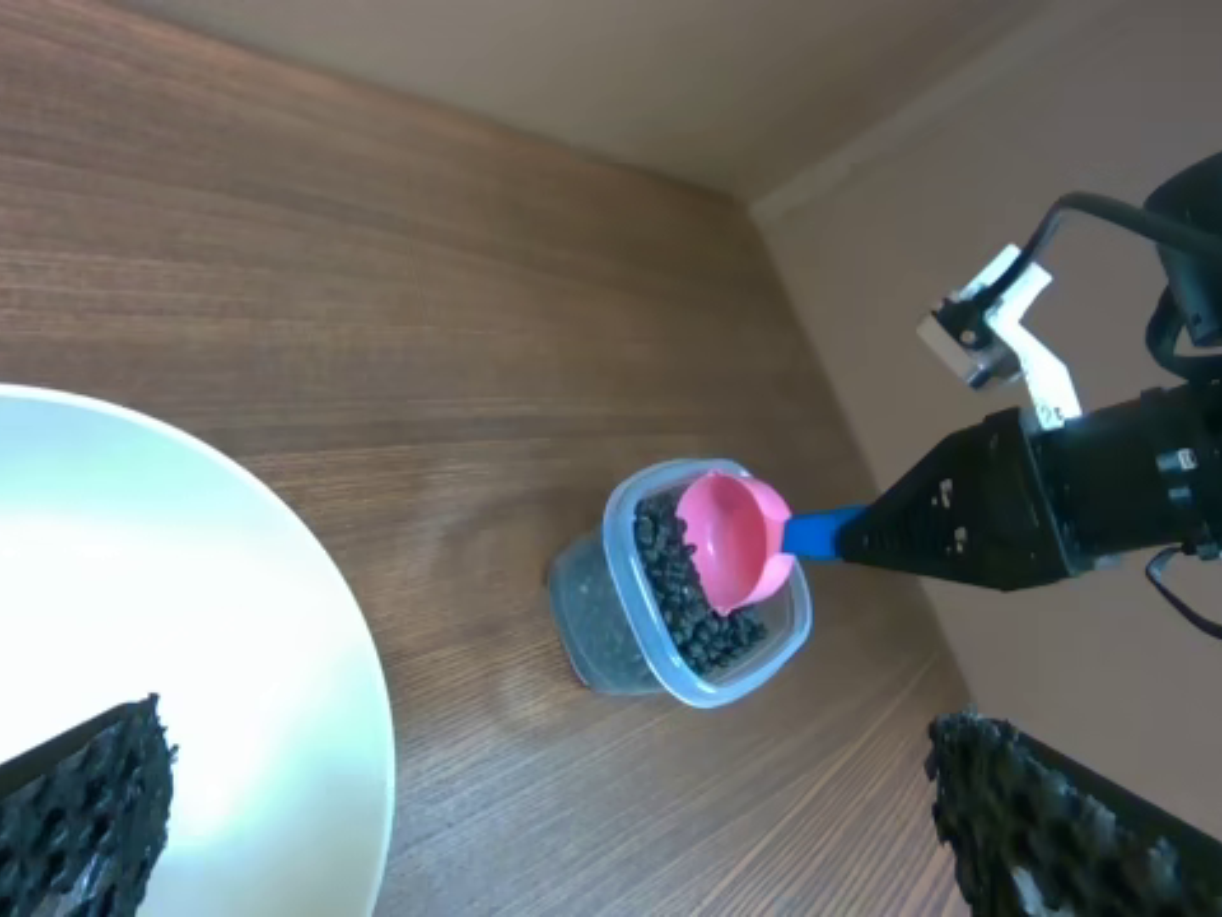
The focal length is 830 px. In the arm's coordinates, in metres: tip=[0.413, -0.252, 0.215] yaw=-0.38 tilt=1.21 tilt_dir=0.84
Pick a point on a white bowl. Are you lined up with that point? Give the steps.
White bowl: at (29, 564)
Going straight down, the gripper lands at: (20, 916)
Error right in the picture ≈ -0.038 m
Error up in the picture ≈ 0.082 m
Picture right, in the arm's axes = (cos(yaw), sin(yaw)) = (cos(-0.38), sin(-0.38)) = (0.929, -0.371)
Picture up, in the arm's axes = (-sin(yaw), cos(yaw)) = (0.371, 0.929)
Move = error right × picture right + error up × picture up = -0.038 × (0.929, -0.371) + 0.082 × (0.371, 0.929) = (-0.005, 0.090) m
New position = tip + move = (0.413, -0.252) + (-0.005, 0.090) = (0.408, -0.162) m
Distance to move = √((-0.005)² + 0.090²) = 0.090 m
Lined up (within 0.02 m)? 0.090 ≥ 0.02, so no
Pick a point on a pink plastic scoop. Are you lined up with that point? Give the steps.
Pink plastic scoop: at (749, 538)
Going straight down, the gripper lands at: (20, 916)
Error right in the picture ≈ 0.265 m
Error up in the picture ≈ 0.195 m
Picture right, in the arm's axes = (cos(yaw), sin(yaw)) = (cos(-0.38), sin(-0.38)) = (0.929, -0.371)
Picture up, in the arm's axes = (-sin(yaw), cos(yaw)) = (0.371, 0.929)
Move = error right × picture right + error up × picture up = 0.265 × (0.929, -0.371) + 0.195 × (0.371, 0.929) = (0.319, 0.083) m
New position = tip + move = (0.413, -0.252) + (0.319, 0.083) = (0.732, -0.169) m
Distance to move = √(0.319² + 0.083²) = 0.330 m
Lined up (within 0.02 m)? 0.330 ≥ 0.02, so no
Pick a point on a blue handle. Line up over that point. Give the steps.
Blue handle: at (810, 531)
Going straight down, the gripper lands at: (20, 916)
Error right in the picture ≈ 0.266 m
Error up in the picture ≈ 0.185 m
Picture right, in the arm's axes = (cos(yaw), sin(yaw)) = (cos(-0.38), sin(-0.38)) = (0.929, -0.371)
Picture up, in the arm's axes = (-sin(yaw), cos(yaw)) = (0.371, 0.929)
Move = error right × picture right + error up × picture up = 0.266 × (0.929, -0.371) + 0.185 × (0.371, 0.929) = (0.316, 0.073) m
New position = tip + move = (0.413, -0.252) + (0.316, 0.073) = (0.729, -0.179) m
Distance to move = √(0.316² + 0.073²) = 0.324 m
Lined up already (within 0.02 m)? 0.324 ≥ 0.02, so no
